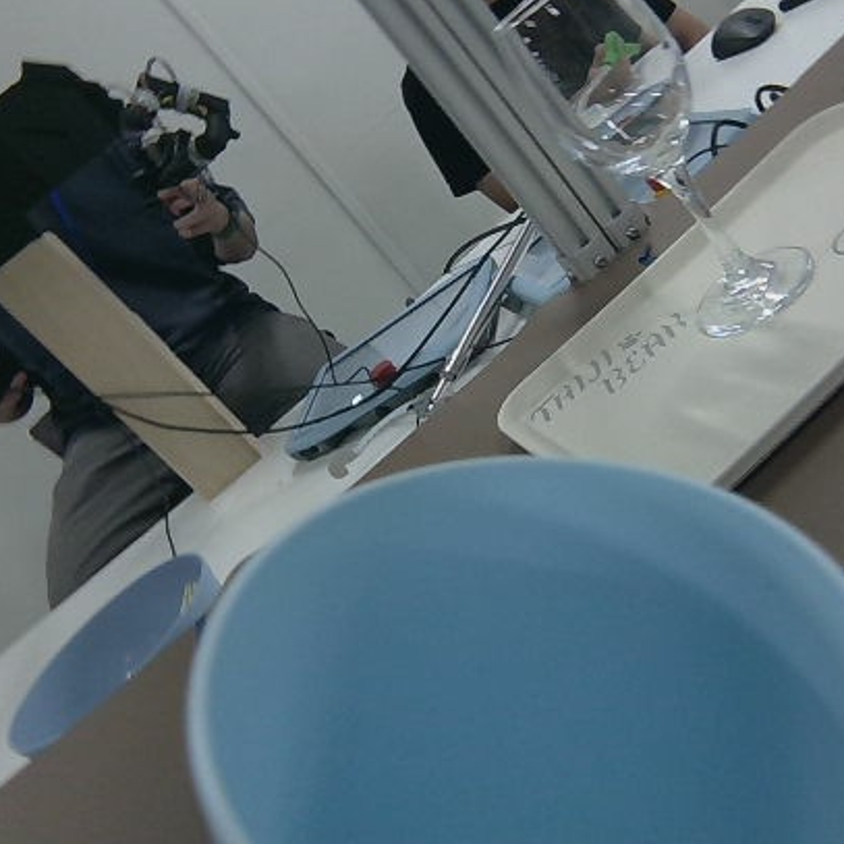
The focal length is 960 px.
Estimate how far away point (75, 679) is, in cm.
81.1
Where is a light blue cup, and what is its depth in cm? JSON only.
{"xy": [175, 594], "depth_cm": 83.3}
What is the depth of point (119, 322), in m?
1.205
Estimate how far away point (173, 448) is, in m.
1.239
